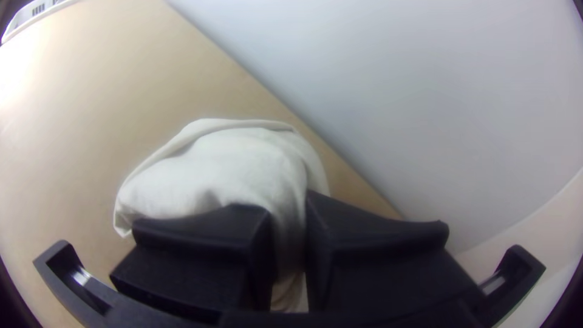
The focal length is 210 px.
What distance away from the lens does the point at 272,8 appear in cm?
42.7

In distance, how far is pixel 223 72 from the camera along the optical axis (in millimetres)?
388

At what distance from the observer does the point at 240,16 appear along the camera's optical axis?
18.69 inches

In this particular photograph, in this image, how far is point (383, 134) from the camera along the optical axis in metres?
0.457

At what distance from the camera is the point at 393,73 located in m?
0.380

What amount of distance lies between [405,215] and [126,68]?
77.6 centimetres

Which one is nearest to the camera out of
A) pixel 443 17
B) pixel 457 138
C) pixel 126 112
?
pixel 126 112

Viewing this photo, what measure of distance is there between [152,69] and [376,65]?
0.438 m

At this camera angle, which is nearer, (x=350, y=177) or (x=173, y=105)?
(x=173, y=105)

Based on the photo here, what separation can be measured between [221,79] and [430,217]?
66.6 centimetres

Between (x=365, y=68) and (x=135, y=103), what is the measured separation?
0.436 metres

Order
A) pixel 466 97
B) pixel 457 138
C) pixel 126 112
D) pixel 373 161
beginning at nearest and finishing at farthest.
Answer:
pixel 126 112, pixel 466 97, pixel 457 138, pixel 373 161

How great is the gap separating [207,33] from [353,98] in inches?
18.64

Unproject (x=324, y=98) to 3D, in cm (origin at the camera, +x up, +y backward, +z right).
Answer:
(9.8, -48.5, 7.7)

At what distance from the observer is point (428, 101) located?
1.209 ft

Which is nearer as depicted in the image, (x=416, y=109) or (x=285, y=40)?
(x=416, y=109)

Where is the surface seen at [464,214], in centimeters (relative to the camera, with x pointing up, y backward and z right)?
(-22.3, -43.1, 51.2)

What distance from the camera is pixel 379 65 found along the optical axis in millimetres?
387

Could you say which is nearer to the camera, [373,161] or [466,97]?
[466,97]

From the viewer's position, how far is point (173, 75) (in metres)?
0.319

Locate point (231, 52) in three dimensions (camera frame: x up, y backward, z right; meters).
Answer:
(0.248, -0.543, -0.174)

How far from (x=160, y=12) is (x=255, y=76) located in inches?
13.25

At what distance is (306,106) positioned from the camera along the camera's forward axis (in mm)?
519
